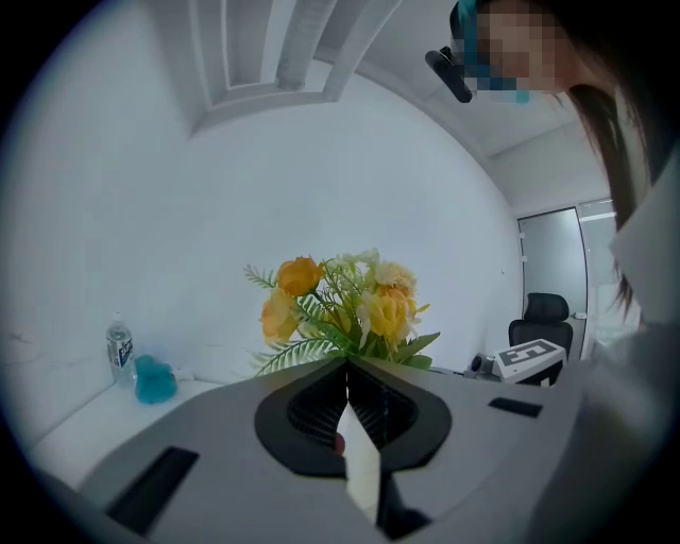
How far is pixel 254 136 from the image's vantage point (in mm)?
436

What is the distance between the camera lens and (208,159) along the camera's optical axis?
1.240 ft

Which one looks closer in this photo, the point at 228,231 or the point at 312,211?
the point at 228,231

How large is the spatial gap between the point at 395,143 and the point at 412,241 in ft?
1.797

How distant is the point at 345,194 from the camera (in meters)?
0.557

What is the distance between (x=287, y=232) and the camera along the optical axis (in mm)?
475

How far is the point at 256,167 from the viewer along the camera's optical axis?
0.442 metres

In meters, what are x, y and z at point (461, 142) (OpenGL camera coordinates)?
(1.183, 1.288, -1.089)

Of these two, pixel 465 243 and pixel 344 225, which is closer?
pixel 344 225

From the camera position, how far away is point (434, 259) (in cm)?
72.2

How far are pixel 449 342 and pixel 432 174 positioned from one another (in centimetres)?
97.9

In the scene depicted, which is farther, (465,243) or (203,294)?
(465,243)

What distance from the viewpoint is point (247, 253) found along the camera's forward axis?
42.7 cm

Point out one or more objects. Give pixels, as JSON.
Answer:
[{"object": "bouquet", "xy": [340, 309]}]

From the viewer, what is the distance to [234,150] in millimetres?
411

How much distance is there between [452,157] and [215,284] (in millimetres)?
1620

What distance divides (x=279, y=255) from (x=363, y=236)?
30.1 cm

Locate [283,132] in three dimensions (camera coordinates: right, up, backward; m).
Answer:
(-0.223, 0.542, -0.476)
